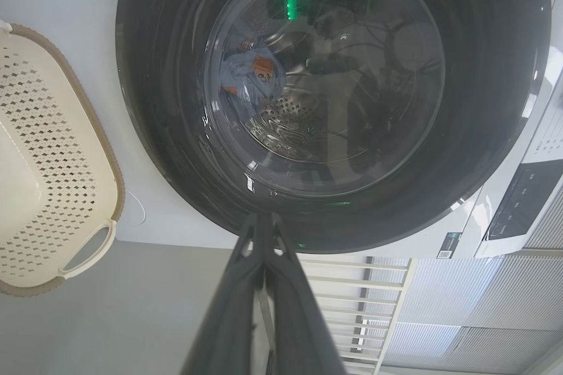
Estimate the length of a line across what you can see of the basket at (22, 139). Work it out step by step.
Physical size ~ 29.3 cm
Opposite edges: (22, 27), (22, 295)
Size in pixels = 295 - 27 = 268 px
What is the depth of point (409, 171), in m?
0.34
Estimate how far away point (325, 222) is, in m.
0.39
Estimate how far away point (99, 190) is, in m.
0.41
